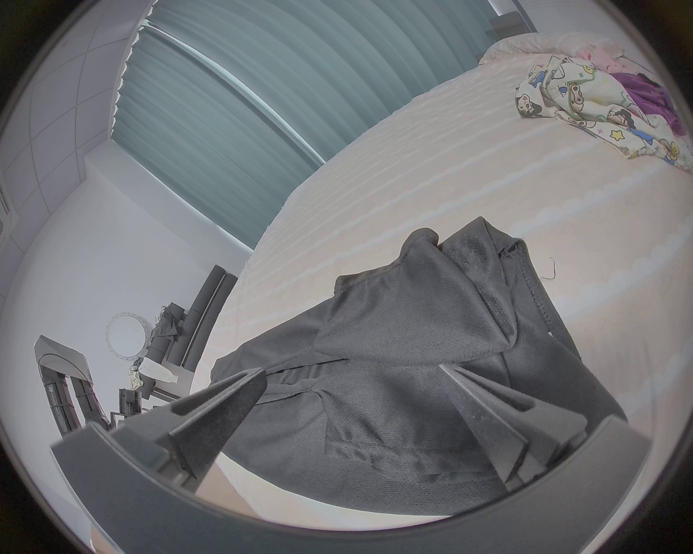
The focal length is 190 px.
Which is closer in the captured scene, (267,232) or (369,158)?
(369,158)

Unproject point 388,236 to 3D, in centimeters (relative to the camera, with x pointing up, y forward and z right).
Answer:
(5.5, 24.5, 5.8)

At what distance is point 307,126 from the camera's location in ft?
3.90

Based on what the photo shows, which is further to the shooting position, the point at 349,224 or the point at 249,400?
the point at 349,224

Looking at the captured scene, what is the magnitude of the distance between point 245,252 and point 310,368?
2.53 metres

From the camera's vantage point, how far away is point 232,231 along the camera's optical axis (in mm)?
2136

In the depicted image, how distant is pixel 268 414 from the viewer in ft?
0.63

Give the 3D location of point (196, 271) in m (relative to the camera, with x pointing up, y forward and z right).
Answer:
(0.064, 1.812, -1.742)

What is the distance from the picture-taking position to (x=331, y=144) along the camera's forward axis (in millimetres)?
1297

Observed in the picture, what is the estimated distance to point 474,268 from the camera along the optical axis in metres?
0.13

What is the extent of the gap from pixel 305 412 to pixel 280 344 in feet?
0.38

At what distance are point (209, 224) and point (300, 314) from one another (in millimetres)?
2509

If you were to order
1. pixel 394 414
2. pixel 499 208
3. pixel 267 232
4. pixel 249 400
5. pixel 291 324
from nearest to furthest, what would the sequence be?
pixel 249 400 < pixel 394 414 < pixel 499 208 < pixel 291 324 < pixel 267 232

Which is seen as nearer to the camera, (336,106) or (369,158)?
(369,158)

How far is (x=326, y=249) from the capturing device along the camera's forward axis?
0.35m

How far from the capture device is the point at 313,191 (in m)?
0.80

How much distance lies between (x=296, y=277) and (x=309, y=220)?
0.24 meters

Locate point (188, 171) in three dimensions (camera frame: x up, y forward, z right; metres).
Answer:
(1.124, 1.442, -1.677)

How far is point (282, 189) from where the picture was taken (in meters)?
1.68

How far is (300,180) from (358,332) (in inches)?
69.59

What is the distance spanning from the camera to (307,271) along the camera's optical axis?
354 mm

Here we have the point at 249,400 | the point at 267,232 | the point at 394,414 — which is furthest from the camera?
the point at 267,232

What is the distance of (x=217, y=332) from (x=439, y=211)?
0.80 meters
